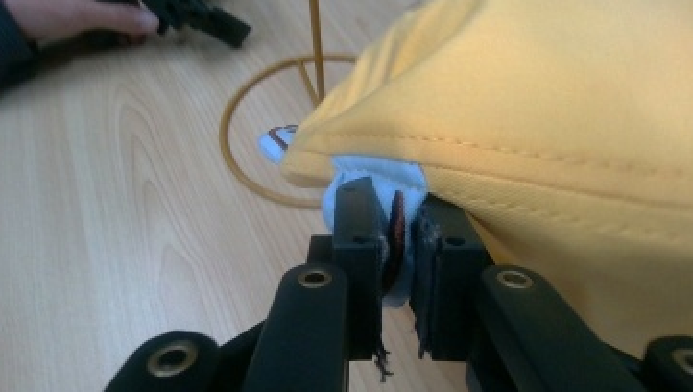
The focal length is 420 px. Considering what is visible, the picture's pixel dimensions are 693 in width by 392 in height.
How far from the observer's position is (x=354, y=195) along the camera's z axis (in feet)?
0.318

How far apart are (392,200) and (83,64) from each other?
0.389m

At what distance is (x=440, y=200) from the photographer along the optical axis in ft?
0.318

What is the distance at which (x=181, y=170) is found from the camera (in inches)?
11.95

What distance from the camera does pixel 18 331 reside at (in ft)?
0.784

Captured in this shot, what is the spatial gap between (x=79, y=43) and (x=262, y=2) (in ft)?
0.581

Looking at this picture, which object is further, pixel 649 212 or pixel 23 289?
pixel 23 289

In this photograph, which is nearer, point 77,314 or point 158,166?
point 77,314

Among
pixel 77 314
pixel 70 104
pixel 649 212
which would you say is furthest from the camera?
pixel 70 104

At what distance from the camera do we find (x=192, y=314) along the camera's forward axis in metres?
0.242

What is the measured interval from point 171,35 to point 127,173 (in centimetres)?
16.6

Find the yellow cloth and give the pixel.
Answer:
(567, 110)

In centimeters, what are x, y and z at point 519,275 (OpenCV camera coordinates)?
(3.1, 1.4, 7.4)

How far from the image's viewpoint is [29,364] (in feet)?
0.749

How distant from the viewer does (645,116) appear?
8.7cm

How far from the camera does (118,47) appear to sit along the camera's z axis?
38.8 centimetres

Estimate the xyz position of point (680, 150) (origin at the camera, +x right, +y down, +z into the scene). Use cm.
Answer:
(6.8, -0.9, 8.3)

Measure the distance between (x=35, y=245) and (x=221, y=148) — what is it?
134mm
